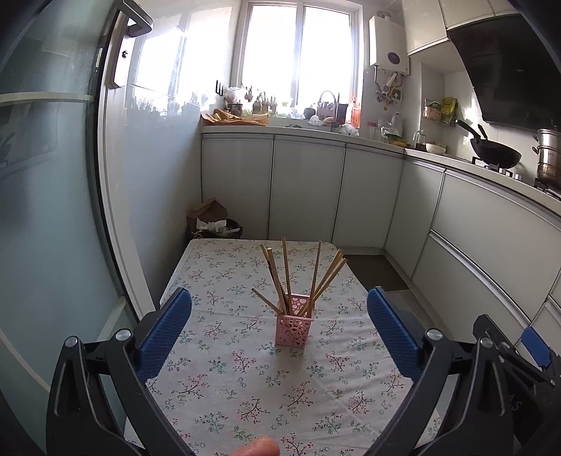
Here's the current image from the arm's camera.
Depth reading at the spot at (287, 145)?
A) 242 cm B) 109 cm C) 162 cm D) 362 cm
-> B
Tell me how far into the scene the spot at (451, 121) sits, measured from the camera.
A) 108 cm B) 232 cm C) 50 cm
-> A
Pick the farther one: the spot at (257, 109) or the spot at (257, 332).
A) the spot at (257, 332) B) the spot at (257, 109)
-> B
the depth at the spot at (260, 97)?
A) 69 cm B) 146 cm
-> B
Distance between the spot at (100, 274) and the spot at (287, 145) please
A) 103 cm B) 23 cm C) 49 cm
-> A
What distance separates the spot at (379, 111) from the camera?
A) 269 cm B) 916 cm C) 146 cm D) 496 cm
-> C
